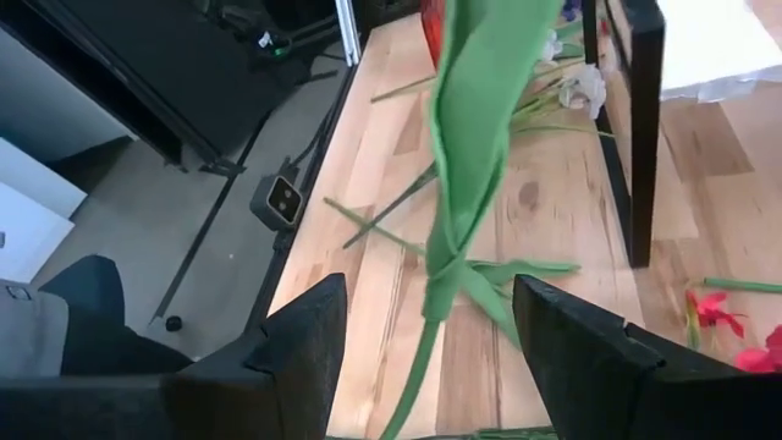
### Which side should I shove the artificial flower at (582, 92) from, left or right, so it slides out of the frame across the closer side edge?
Left.

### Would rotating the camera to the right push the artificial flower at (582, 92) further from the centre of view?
No.

